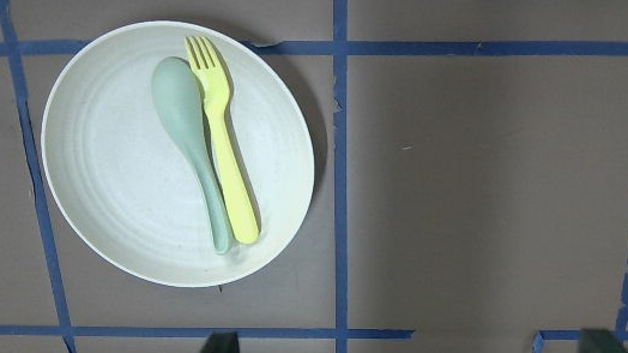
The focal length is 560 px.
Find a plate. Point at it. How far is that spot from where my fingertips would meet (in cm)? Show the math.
Where the fingertips would meet: pixel (407, 343), depth ≈ 15.9 cm
Plate: pixel (110, 174), depth ≈ 43.5 cm
Forward = object depth − fingertip depth = 43.5 − 15.9 = 27.6 cm
Right of the fingertips ≈ -21.0 cm
Down from the fingertips ≈ -6.4 cm
Total distance = √(forward² + right² + down²) = √(27.6² + (-21.0)² + (-6.4)²) = 35.3 cm
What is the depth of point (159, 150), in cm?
43.1
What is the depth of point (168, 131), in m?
0.412
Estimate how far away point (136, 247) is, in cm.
44.5
